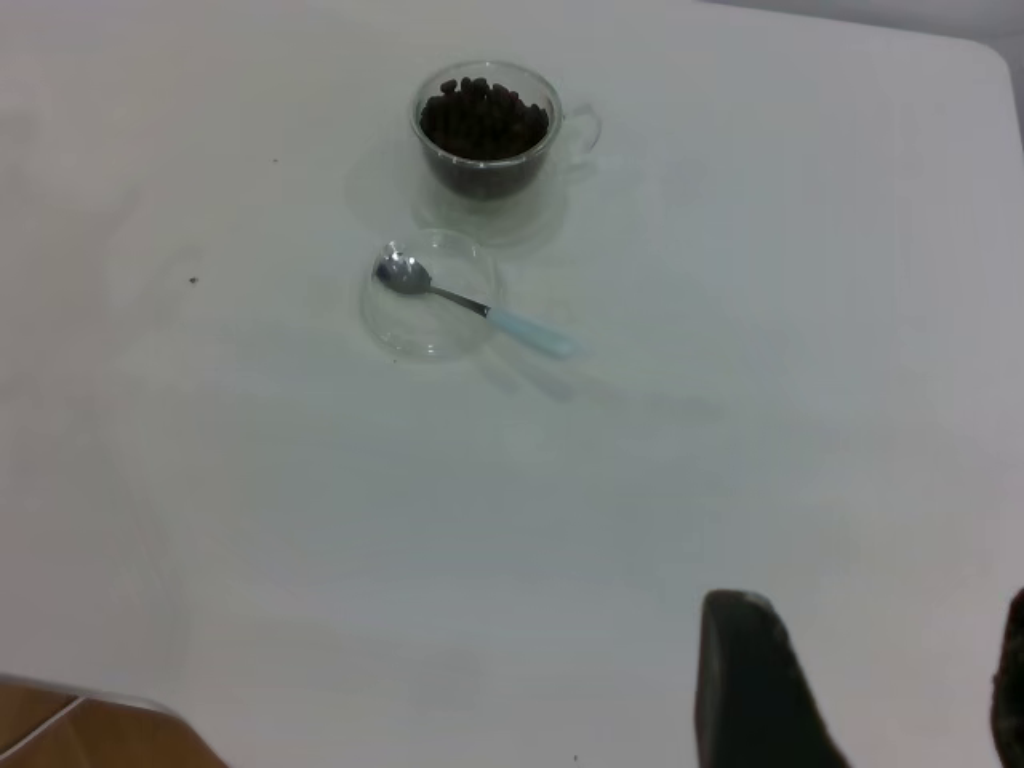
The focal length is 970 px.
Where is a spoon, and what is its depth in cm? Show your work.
Pixel: (396, 271)
Endpoints: (377, 261), (567, 356)
Size in pixels = √((567 - 377)² + (356 - 261)²) = 212 px
Real size ≈ 12.9 cm
Distance from the camera = focal length × real size / size in pixels = 970 × 12.9 / 212 = 59.0 cm
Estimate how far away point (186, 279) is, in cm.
58.0
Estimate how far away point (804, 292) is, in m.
0.589
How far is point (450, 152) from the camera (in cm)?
55.0
